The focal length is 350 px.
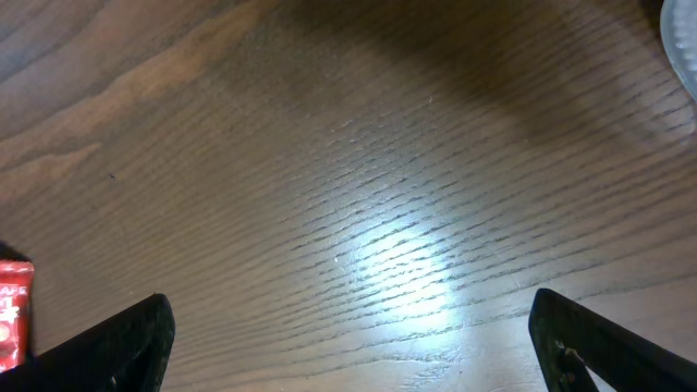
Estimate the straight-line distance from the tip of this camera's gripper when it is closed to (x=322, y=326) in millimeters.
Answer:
102

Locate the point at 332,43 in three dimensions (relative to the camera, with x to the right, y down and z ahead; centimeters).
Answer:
(-0.5, -6.1, 14.1)

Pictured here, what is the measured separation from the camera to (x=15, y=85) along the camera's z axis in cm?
18.1

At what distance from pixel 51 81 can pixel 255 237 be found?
0.13 m

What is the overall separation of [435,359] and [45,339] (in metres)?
0.26

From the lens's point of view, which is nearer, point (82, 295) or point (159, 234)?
point (159, 234)

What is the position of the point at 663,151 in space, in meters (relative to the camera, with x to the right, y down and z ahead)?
(0.118, -0.016, 0.129)

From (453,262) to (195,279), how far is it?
5.48 inches

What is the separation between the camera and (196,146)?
6.68 inches

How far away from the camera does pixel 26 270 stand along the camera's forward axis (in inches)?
8.72

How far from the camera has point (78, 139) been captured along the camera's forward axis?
183 mm

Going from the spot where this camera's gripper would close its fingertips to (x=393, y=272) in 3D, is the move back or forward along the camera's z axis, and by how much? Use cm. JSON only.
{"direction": "forward", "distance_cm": 7.5}

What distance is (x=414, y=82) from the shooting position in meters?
0.14

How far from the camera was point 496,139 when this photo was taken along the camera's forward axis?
140 mm

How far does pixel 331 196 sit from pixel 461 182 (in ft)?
0.19

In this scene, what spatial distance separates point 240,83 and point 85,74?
0.08 metres

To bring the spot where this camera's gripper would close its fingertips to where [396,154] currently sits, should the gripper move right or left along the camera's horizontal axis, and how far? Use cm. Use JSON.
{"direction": "right", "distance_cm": 2.2}

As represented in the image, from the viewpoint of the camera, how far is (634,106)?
12.7 centimetres

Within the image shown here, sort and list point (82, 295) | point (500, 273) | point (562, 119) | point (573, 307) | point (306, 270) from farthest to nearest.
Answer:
point (82, 295) > point (306, 270) > point (500, 273) > point (562, 119) > point (573, 307)

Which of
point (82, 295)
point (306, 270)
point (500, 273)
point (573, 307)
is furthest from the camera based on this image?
point (82, 295)

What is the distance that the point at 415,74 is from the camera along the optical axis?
0.456 feet

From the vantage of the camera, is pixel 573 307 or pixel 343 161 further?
pixel 343 161

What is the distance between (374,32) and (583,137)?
0.09 metres

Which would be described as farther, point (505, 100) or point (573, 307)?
point (505, 100)

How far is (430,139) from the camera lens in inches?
5.74

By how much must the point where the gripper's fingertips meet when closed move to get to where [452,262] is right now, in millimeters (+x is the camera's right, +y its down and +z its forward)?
(49, -3, 67)

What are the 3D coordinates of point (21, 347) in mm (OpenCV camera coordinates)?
(-222, 105, 240)
